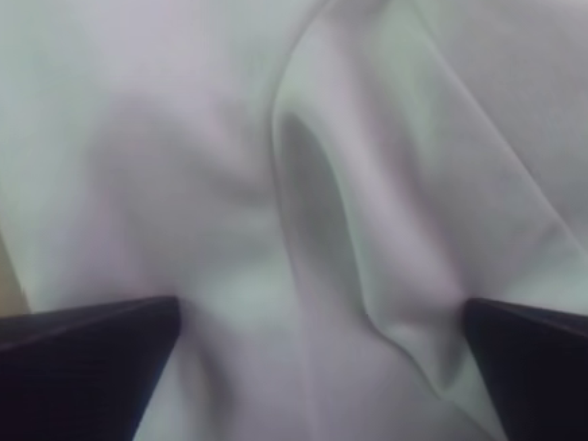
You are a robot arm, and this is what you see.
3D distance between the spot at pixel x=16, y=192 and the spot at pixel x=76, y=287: 36 millimetres
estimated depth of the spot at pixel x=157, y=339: 97 millimetres
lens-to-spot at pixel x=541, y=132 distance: 107 millimetres
